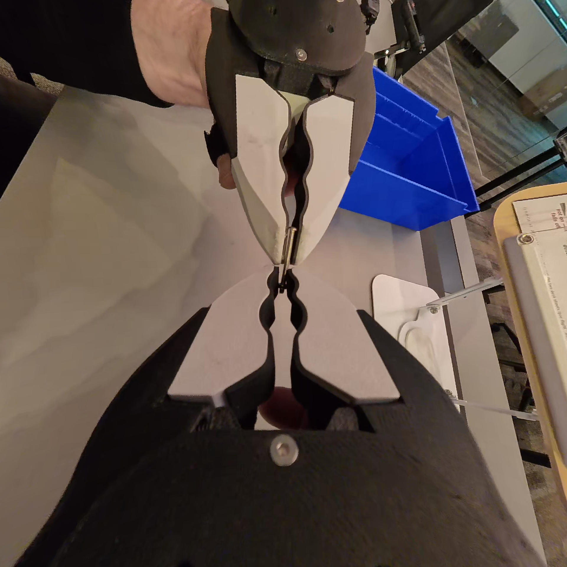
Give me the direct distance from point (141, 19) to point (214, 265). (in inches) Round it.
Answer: 8 in.
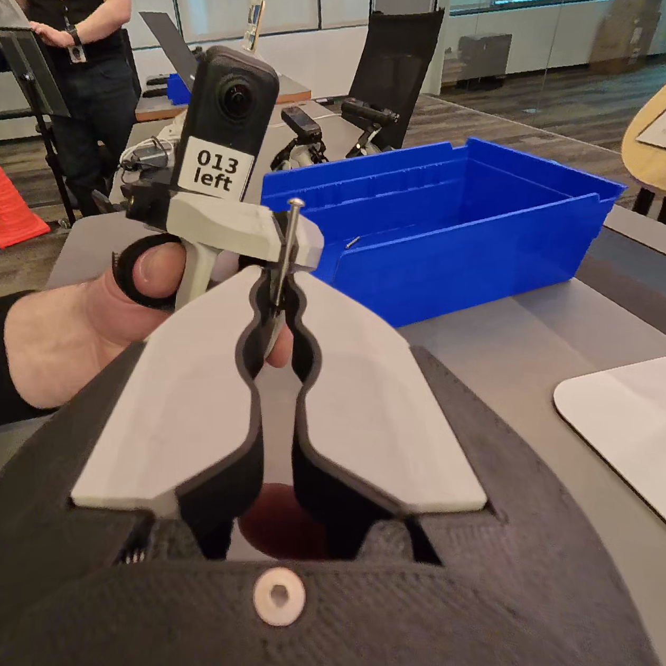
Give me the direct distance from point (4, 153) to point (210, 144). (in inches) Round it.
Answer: 193 in.
